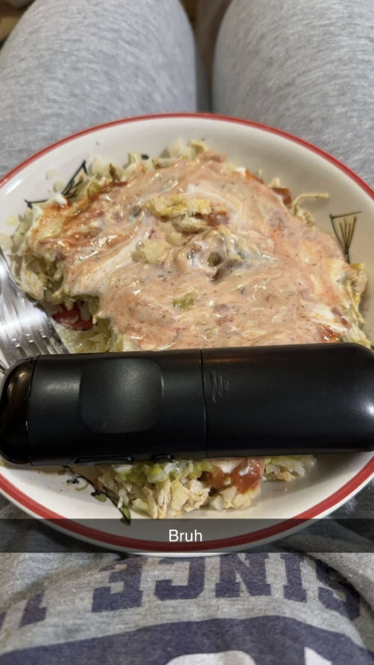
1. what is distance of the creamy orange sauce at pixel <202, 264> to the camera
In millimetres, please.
304mm
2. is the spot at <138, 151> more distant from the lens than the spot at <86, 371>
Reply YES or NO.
YES
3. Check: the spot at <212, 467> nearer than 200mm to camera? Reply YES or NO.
NO
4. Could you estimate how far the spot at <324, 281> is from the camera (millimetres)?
306mm
